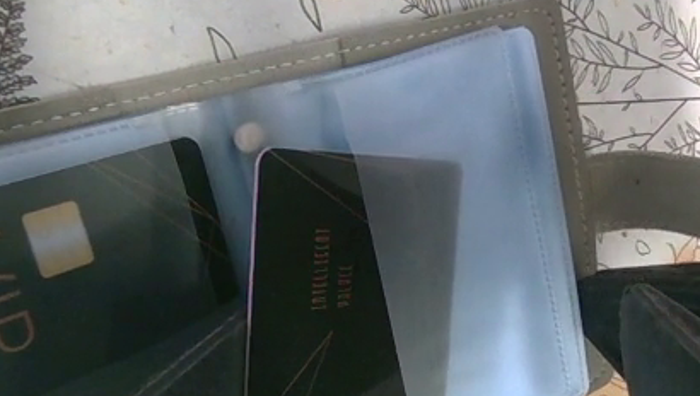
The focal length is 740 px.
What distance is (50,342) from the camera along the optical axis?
0.13m

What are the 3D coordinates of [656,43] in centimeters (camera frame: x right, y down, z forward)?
(8.4, -4.2, 19.1)

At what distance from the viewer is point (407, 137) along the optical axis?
0.15 meters

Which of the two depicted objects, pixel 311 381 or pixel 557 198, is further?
pixel 557 198

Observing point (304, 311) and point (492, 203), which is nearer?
point (304, 311)

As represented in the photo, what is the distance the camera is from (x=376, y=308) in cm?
14.1

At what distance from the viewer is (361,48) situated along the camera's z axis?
0.519ft

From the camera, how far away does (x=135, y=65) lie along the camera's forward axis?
142 millimetres

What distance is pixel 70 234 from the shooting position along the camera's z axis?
129mm

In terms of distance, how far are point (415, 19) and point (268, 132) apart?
0.04m

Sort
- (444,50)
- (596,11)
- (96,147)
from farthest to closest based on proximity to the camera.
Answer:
(596,11) → (444,50) → (96,147)

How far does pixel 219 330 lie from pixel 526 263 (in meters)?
0.08

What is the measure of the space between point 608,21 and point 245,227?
0.11 metres

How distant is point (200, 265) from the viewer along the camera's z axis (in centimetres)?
14.0

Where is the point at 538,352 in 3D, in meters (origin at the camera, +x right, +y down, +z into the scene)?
(0.046, 0.038, 0.174)

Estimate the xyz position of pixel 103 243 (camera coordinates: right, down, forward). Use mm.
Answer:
(-41, 8, 132)

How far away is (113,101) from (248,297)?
0.04 m

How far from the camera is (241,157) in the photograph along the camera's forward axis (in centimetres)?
14.4

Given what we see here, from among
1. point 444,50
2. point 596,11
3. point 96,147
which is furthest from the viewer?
point 596,11

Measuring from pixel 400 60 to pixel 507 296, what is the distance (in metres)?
0.06

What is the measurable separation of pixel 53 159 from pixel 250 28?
45 mm

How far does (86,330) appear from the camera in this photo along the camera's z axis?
0.13 m

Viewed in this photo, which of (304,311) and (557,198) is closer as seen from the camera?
(304,311)
